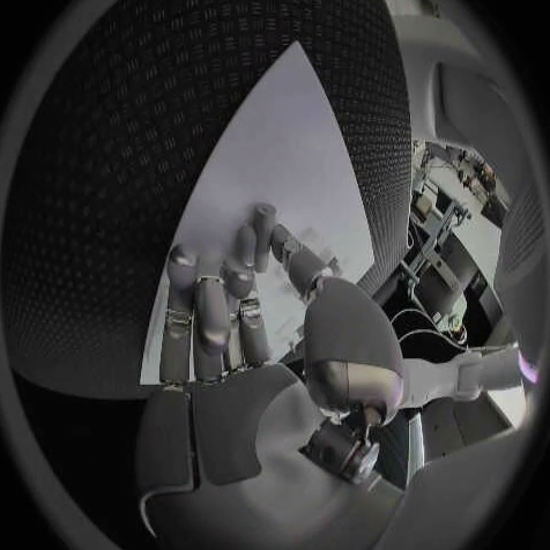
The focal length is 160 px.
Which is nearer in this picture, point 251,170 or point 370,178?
point 251,170

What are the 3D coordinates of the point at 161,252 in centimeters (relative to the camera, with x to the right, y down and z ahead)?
(-8.7, -1.4, 10.0)

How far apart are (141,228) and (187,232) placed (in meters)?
0.035

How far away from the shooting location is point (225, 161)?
85mm

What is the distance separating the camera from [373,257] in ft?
1.088

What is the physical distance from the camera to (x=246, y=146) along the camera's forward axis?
8.5 centimetres

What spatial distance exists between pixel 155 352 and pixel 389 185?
395 millimetres

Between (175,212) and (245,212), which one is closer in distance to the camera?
(175,212)

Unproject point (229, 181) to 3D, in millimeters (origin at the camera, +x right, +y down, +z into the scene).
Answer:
(-30, -50, 95)

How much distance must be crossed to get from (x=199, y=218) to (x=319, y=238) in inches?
5.20

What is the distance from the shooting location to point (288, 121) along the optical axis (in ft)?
0.282

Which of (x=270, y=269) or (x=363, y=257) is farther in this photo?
(x=363, y=257)

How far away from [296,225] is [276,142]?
0.228 ft

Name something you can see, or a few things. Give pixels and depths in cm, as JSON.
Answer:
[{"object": "board", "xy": [275, 150], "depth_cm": 9.6}]

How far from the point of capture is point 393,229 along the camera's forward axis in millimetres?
306

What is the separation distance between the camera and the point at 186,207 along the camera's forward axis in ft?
0.295

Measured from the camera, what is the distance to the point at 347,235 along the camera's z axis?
0.670 feet

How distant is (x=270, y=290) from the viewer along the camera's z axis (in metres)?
0.197
